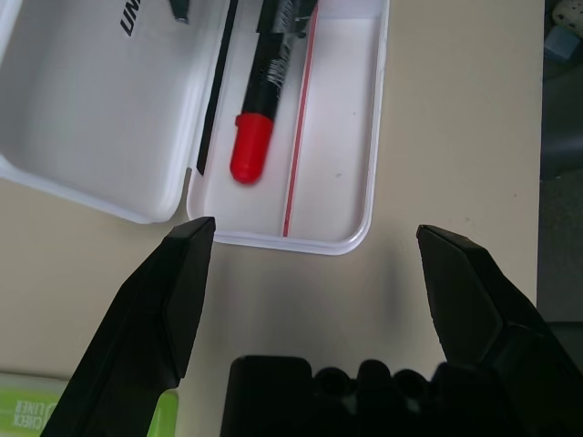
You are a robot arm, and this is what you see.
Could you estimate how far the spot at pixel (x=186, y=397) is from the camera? Around 15.7 cm
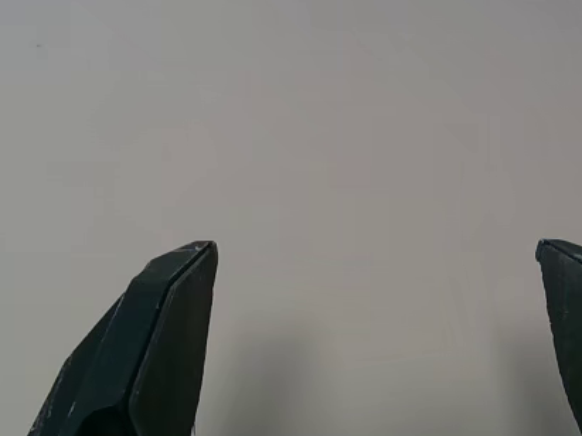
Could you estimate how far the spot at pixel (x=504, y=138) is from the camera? Around 22.9 cm
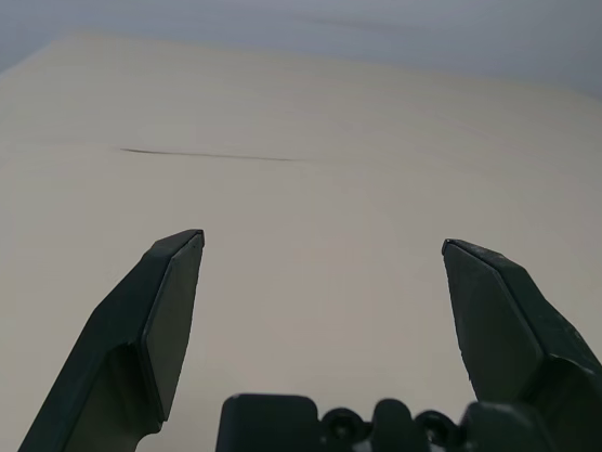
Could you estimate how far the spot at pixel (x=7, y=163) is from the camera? Around 34.9 cm
